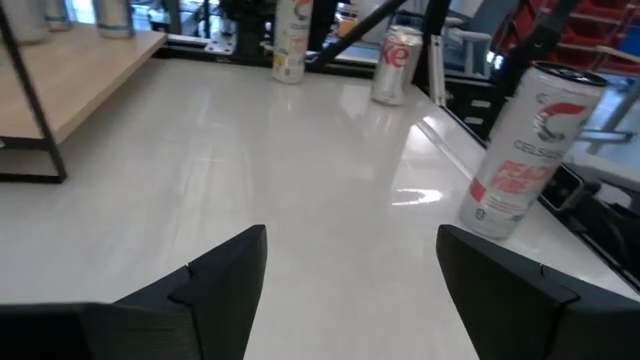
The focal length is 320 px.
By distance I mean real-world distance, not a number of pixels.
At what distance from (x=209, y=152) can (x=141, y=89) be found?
0.197 m

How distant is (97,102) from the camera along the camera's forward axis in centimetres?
33.1

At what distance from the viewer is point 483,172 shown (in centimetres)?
30.5

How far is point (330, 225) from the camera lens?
0.302 meters

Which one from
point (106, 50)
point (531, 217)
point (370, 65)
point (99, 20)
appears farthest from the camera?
point (370, 65)

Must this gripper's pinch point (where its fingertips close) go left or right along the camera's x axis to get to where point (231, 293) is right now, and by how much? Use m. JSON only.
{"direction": "left", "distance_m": 0.031}

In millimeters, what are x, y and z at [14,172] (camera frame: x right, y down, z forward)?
(-264, -10, 275)

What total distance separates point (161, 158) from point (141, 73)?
260 millimetres

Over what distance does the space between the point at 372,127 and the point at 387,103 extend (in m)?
0.106

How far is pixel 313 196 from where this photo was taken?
0.334 meters

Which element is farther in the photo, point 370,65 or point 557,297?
point 370,65

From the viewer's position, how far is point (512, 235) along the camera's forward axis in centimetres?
32.8

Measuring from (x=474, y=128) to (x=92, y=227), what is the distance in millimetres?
771

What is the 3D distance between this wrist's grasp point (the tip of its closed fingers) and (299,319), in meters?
0.134

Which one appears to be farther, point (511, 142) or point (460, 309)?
point (511, 142)

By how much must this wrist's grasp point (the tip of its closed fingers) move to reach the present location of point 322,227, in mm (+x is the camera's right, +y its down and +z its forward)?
(-10, 21, 188)

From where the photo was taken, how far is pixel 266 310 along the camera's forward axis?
8.64 inches

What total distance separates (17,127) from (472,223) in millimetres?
409

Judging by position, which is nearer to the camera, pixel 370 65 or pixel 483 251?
pixel 483 251

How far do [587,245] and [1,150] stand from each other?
567 millimetres

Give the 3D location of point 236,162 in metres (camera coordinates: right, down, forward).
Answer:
(-0.096, -0.024, 0.359)

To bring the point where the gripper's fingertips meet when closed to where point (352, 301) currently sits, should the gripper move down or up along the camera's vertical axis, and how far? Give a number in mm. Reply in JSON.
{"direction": "down", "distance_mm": 67}

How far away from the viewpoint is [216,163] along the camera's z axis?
0.350 m

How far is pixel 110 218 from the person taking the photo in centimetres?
26.0

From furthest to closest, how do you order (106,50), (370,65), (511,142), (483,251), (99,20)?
(370,65) > (99,20) > (106,50) > (511,142) > (483,251)

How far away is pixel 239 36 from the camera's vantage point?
2.009 feet

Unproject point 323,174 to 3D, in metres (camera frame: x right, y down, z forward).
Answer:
(0.001, -0.011, 0.370)
